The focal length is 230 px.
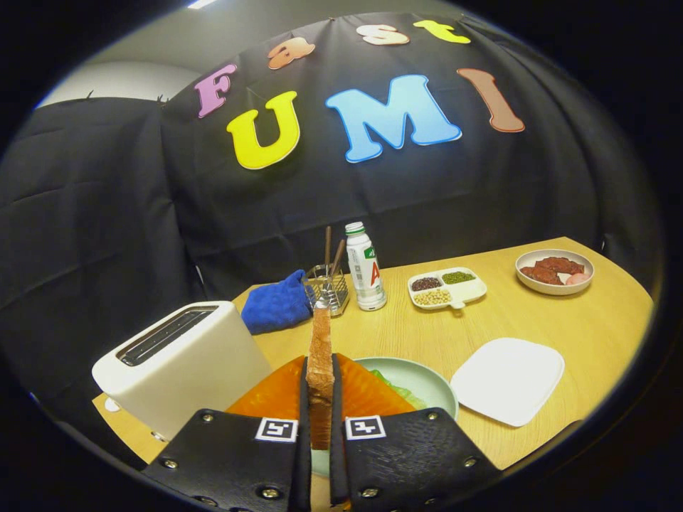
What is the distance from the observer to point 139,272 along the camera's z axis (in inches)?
28.32

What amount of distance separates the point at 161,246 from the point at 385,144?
3.397 feet

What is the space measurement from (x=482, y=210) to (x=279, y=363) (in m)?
0.68

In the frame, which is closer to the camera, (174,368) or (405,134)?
(174,368)

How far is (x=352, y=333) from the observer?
0.41m

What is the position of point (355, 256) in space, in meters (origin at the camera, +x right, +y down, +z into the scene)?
(0.027, 0.001, 0.455)

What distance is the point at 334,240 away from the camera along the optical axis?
2.405 feet

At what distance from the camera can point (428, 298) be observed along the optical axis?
0.44 metres

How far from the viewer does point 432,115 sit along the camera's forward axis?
1.706ft

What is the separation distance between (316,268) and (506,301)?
0.44 meters

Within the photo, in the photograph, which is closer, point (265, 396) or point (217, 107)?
point (265, 396)

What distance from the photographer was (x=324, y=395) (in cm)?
9.5

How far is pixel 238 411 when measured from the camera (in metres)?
0.07

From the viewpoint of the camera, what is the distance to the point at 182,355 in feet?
0.52

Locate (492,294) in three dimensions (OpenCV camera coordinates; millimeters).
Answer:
(313, 86, 402)

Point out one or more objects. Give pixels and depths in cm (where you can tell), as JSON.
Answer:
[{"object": "white square tray", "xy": [509, 379]}, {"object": "white bottle", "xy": [365, 270], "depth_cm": 45.9}, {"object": "pale green plate", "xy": [430, 380], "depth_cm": 22.0}, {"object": "wooden table", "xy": [572, 320]}, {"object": "blue cloth", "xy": [276, 304], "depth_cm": 47.2}, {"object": "white toaster", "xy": [184, 358], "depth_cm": 15.9}]

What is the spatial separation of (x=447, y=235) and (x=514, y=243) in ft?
0.80

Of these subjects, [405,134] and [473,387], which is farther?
[405,134]
